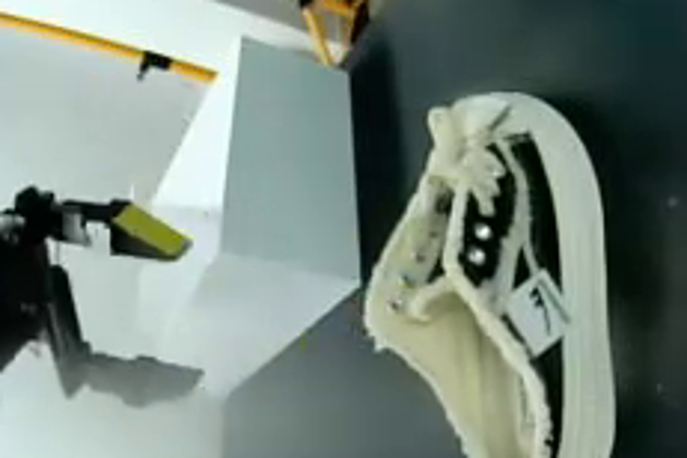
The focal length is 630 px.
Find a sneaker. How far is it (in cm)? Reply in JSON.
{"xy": [489, 275], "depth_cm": 31.3}
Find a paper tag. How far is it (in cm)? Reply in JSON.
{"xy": [536, 310], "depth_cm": 31.0}
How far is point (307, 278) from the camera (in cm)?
57.4
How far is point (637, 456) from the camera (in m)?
0.294
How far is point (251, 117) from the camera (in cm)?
60.3
